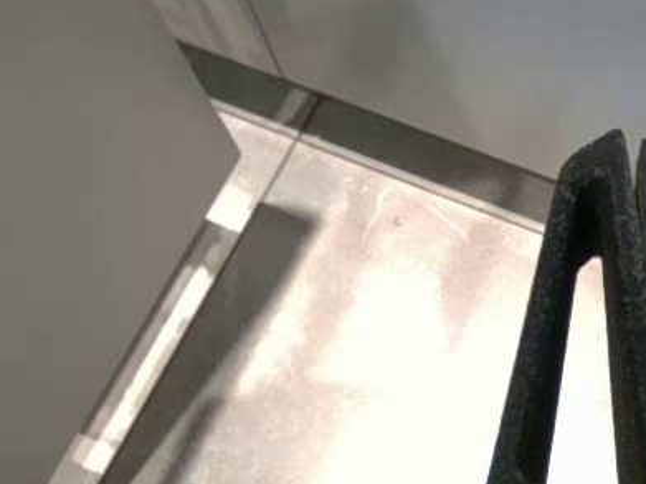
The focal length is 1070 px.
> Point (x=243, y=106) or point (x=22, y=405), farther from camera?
Point (x=243, y=106) is deeper.
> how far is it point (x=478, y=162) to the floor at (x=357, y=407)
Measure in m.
Around 0.222 metres, point to point.
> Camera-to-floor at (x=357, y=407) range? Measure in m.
Maybe 0.833 metres.
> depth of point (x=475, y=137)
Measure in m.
Depth: 0.740 metres.
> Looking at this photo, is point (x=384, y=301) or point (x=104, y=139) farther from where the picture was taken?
Point (x=384, y=301), by depth.
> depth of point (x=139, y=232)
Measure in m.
0.750 metres.
